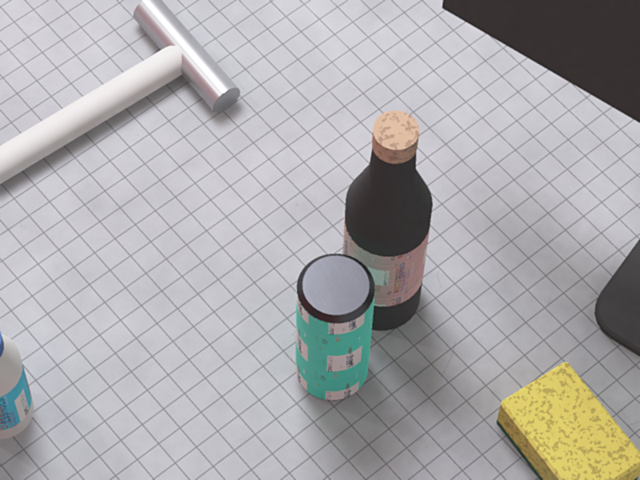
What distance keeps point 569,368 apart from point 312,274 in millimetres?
211

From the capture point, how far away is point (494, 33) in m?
1.367

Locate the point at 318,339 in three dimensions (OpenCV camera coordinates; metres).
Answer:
(-0.001, 0.068, 1.309)

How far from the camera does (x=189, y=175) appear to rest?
1.487m

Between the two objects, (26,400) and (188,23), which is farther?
(188,23)

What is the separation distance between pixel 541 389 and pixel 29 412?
36.6cm

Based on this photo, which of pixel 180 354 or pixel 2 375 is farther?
pixel 180 354

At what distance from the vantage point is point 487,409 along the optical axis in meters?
1.395

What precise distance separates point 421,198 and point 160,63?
307 millimetres

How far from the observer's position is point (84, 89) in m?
1.524

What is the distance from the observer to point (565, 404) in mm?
1358

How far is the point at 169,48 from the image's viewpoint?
1.515 m

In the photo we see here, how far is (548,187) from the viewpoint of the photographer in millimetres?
1487

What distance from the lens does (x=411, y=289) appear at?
4.534ft

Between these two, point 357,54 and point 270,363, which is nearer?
point 270,363

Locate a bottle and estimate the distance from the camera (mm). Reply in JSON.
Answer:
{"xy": [390, 220], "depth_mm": 1292}

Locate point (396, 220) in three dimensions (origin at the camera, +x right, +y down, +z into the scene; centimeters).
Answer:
(5.1, -1.3, 129.2)

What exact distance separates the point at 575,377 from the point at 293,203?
26.2 centimetres
